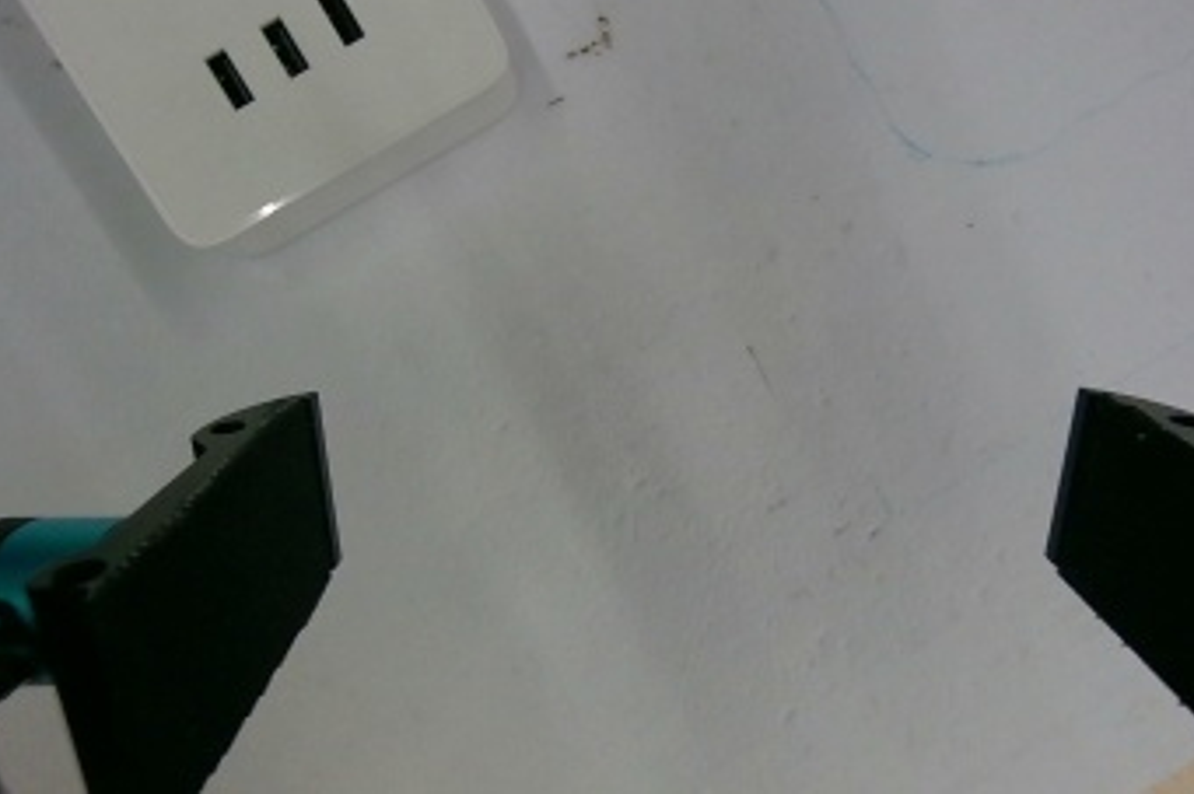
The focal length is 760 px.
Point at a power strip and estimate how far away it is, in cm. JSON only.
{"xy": [267, 75], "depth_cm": 16.5}
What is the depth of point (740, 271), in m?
0.206
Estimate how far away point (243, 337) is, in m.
0.199
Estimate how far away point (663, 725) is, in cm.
21.9
